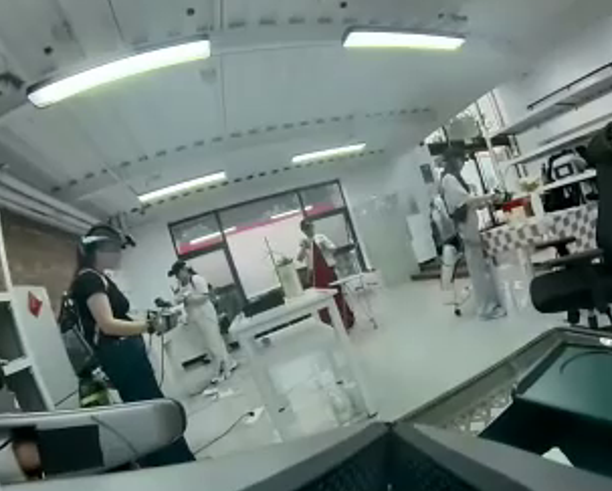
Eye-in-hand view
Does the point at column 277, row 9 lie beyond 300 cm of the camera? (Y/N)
N
